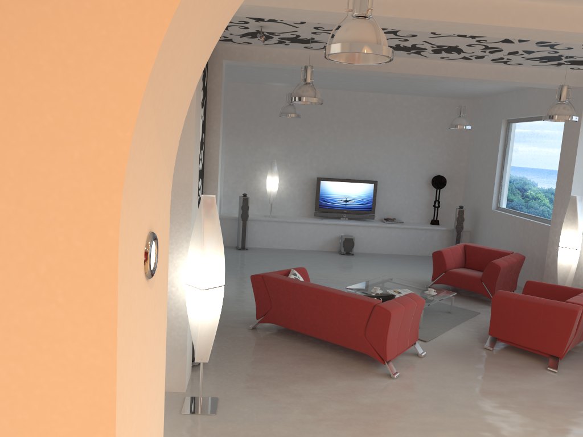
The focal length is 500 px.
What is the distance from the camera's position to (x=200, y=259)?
3.94m

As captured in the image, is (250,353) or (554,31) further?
(250,353)

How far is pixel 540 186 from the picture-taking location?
874 cm

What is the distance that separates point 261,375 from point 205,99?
3.70 metres

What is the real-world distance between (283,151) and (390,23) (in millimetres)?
7007

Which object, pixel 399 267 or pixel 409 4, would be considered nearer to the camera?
pixel 409 4

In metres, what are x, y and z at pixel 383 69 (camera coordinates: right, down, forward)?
(1.26, -2.05, 6.92)

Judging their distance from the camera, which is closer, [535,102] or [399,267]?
[535,102]

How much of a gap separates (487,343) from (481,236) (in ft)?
16.6

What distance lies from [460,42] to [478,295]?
4255 mm

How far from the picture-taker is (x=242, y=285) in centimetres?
794

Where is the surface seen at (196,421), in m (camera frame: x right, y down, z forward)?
(-0.76, 1.61, 4.00)

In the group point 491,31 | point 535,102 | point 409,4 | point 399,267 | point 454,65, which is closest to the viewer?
point 409,4

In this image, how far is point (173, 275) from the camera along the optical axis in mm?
4303

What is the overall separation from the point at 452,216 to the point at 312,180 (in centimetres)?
337

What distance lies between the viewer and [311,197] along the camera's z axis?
11451 millimetres

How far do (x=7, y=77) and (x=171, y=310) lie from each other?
3.74m

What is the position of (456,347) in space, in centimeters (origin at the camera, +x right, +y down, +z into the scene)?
(193, 151, 590)

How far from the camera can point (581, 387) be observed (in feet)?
16.6

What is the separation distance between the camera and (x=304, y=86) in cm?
563

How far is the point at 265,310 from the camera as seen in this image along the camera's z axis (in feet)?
19.3

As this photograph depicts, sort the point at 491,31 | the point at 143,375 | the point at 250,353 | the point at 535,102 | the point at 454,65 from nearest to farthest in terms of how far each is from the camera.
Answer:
the point at 143,375 < the point at 491,31 < the point at 250,353 < the point at 454,65 < the point at 535,102

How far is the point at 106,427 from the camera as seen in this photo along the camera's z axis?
887 millimetres
